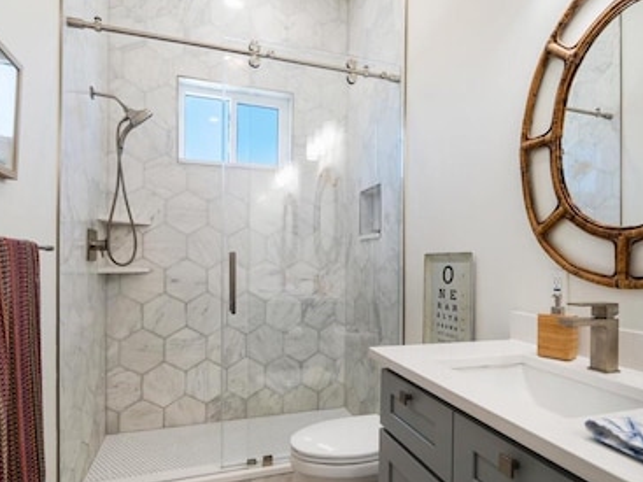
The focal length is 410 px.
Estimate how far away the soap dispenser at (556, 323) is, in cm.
109.4
